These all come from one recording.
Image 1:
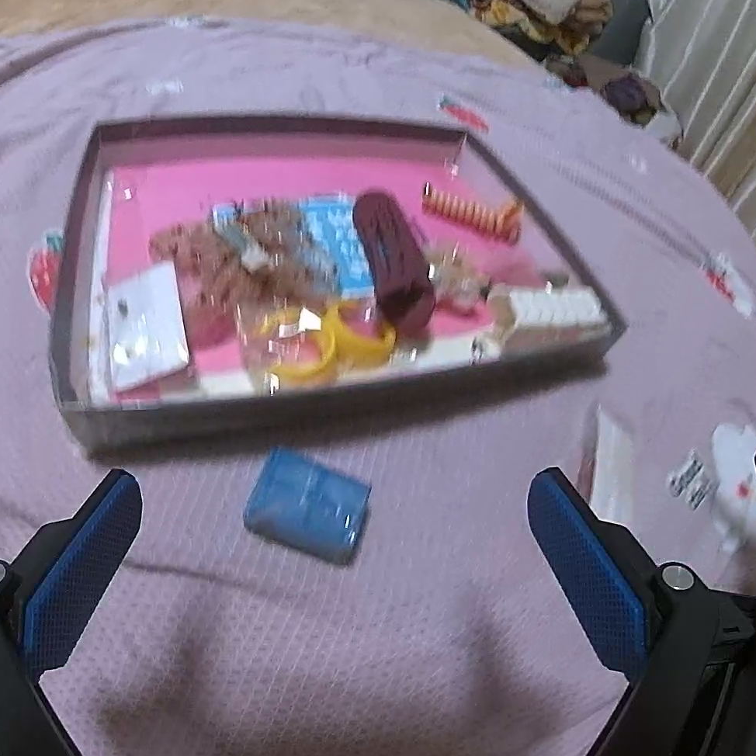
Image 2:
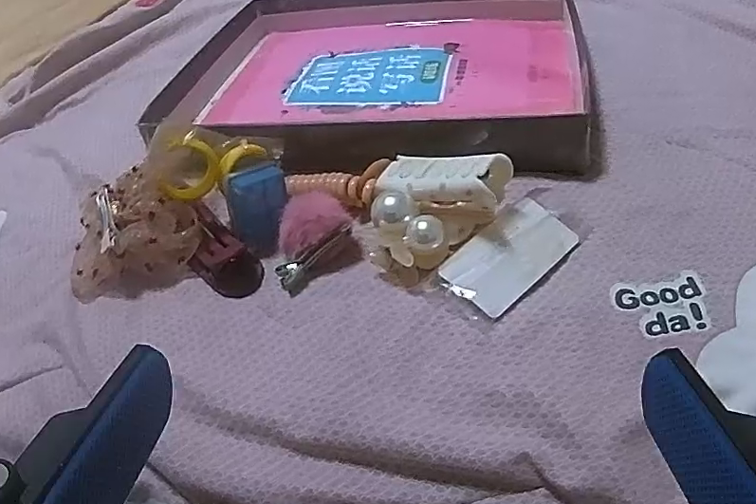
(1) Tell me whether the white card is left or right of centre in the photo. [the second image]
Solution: Right
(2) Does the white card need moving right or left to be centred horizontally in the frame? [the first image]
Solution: Right
